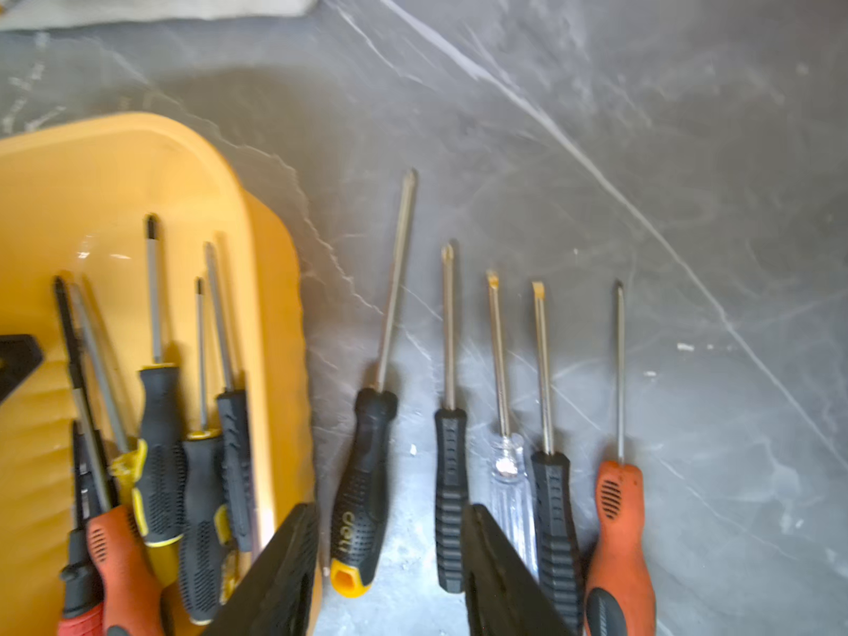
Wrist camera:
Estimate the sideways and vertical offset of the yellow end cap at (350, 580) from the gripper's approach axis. 1.3 centimeters to the left, 8.0 centimeters down.
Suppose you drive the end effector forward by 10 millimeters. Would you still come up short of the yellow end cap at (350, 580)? Yes.
